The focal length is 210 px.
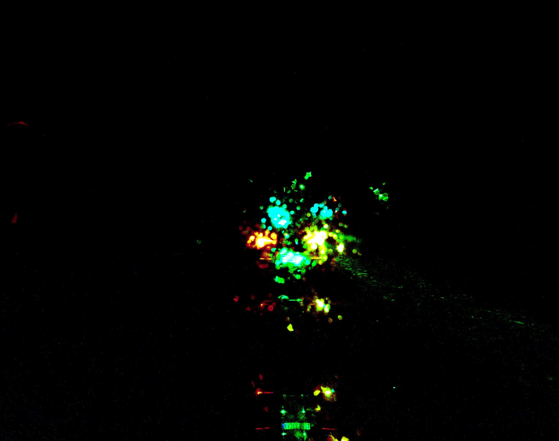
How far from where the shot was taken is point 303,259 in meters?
4.86

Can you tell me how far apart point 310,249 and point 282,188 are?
45.9 m

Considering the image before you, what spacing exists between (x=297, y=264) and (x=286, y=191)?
150 feet

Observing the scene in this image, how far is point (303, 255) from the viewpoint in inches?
193

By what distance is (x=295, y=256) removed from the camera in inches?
193

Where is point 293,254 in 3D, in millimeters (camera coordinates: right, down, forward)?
(230, 817, 4923)

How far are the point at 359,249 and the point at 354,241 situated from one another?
6.44ft

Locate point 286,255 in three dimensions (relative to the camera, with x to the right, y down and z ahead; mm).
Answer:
(82, 838, 4956)

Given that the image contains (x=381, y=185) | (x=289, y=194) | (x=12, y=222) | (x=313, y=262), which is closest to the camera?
(x=313, y=262)

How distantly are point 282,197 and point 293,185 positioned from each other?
3.60 metres

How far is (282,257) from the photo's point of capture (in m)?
4.87

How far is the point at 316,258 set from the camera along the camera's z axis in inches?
195

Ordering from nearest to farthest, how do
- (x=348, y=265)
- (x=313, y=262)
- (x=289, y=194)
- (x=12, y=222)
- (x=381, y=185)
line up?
1. (x=313, y=262)
2. (x=348, y=265)
3. (x=12, y=222)
4. (x=381, y=185)
5. (x=289, y=194)

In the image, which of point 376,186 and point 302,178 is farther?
point 302,178

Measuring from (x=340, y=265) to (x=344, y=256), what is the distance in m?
1.30

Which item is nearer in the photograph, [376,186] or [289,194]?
[376,186]

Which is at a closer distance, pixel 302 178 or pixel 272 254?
pixel 272 254

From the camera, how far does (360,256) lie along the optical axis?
25.6 ft

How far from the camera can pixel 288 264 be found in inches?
192

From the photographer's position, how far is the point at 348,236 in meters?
12.1

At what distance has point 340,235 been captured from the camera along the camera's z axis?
46.2 ft

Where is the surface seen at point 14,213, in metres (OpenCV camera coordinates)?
(-13.05, -0.25, 10.14)

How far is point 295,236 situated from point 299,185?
45274 mm
